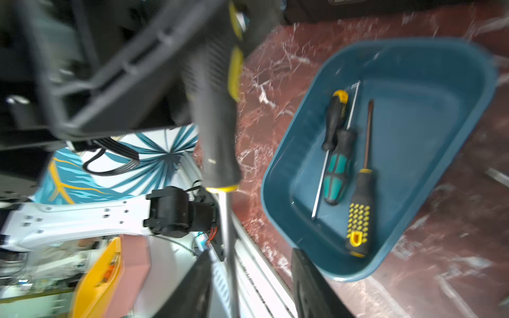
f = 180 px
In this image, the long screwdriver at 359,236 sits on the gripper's right.
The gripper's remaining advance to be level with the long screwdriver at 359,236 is 0.081 metres.
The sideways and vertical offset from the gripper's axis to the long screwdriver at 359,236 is 0.123 metres right and 0.078 metres down.
